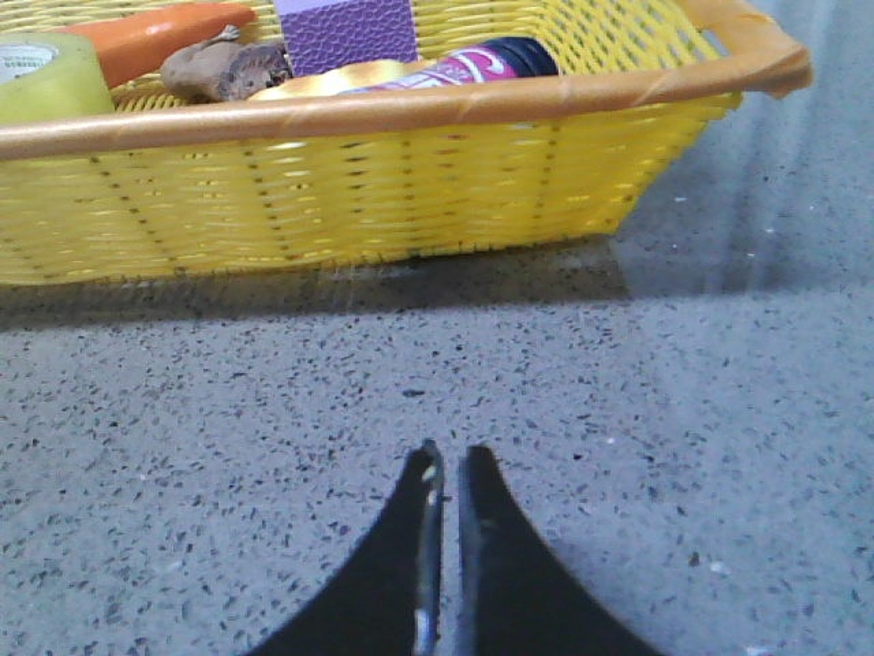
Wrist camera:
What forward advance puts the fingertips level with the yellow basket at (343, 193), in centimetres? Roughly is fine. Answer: 9 cm.
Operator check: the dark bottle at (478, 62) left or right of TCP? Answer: Right.
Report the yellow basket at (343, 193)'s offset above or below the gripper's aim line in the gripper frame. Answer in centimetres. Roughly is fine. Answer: 4 cm up.
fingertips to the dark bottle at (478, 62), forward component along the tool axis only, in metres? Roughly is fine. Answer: 0.15 m.
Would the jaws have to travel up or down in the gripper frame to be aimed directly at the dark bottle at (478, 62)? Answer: Up.
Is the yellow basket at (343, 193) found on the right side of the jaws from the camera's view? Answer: No.
